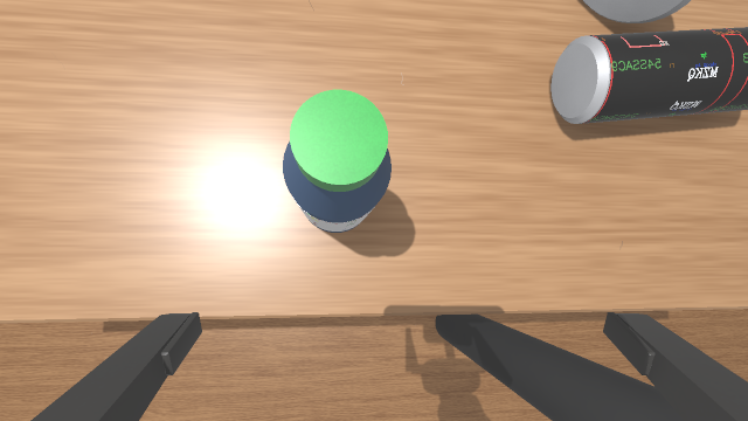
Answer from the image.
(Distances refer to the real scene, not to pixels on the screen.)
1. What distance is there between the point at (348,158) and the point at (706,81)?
about 24.1 centimetres
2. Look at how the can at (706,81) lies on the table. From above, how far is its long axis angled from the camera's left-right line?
about 7°
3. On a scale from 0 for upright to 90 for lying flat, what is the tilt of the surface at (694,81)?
about 57°
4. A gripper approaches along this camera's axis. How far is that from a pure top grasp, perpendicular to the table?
about 9°
